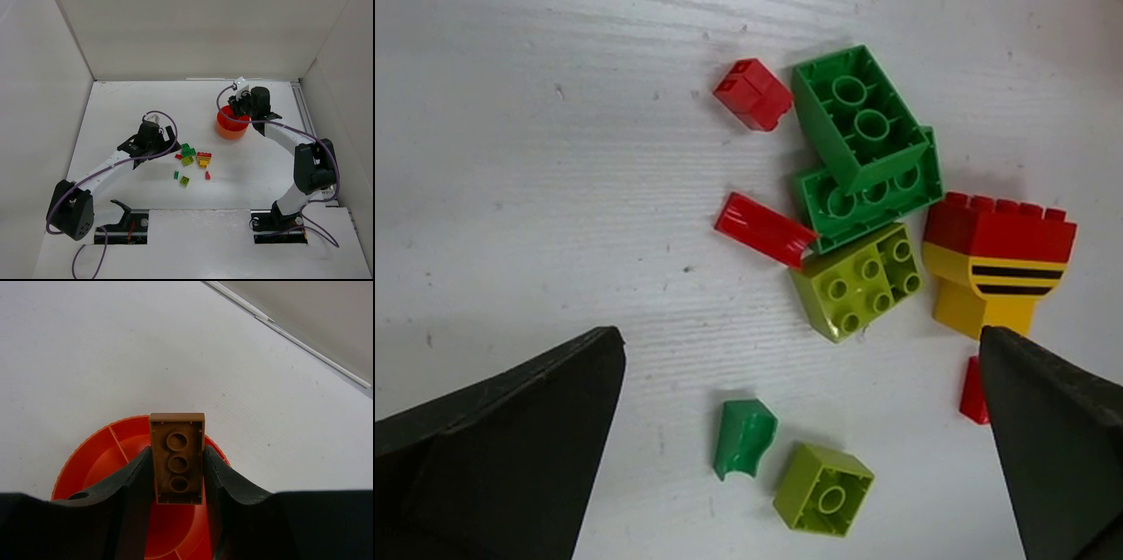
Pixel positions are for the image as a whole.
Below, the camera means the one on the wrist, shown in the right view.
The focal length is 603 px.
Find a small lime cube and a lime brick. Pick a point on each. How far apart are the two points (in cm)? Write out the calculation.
Small lime cube: pixel (825, 485), depth ≈ 25.9 cm
Lime brick: pixel (859, 282), depth ≈ 24.0 cm
Gap across the image ≈ 8.9 cm
Depth gap = 25.9 − 24.0 = 1.9 cm
Distance = √(gap across the image² + depth gap²) = √(8.9² + 1.9²) = 9.1 cm
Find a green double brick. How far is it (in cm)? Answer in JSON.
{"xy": [863, 145], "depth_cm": 21.7}
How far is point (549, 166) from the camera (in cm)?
19.2
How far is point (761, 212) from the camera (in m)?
0.22
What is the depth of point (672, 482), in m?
0.24
